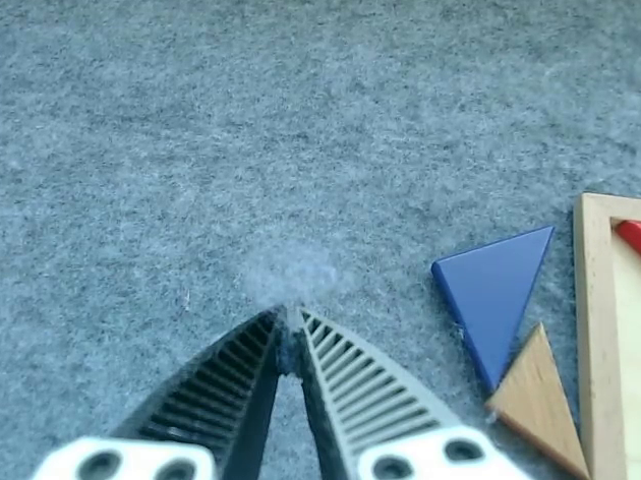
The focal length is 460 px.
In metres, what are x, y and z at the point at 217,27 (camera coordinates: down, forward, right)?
(-0.106, 0.230, -0.052)

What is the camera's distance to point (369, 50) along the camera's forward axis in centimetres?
21.8

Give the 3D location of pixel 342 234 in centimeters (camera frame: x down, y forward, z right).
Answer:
(-0.2, 17.9, 0.9)

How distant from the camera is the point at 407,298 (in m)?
0.167

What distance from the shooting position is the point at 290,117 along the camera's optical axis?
204mm

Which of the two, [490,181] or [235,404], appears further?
[490,181]

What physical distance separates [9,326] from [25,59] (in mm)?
140

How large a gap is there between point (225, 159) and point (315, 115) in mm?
44

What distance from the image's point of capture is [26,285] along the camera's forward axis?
0.178 meters

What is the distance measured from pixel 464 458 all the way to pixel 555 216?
0.423ft

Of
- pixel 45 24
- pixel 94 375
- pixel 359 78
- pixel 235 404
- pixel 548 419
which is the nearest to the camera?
pixel 235 404

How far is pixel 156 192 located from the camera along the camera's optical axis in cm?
19.2

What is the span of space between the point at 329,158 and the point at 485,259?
2.98 inches

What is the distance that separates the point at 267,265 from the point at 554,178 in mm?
119

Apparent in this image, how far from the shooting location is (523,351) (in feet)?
0.492

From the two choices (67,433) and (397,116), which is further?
(397,116)

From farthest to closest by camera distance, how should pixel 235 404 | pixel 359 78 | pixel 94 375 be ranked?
pixel 359 78 → pixel 94 375 → pixel 235 404

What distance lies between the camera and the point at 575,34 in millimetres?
215

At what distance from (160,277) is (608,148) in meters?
0.186

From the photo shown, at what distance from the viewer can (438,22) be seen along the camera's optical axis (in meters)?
0.223

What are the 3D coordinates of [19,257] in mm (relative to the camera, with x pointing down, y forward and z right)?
(7, 183, -120)

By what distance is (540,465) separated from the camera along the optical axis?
14.2 cm
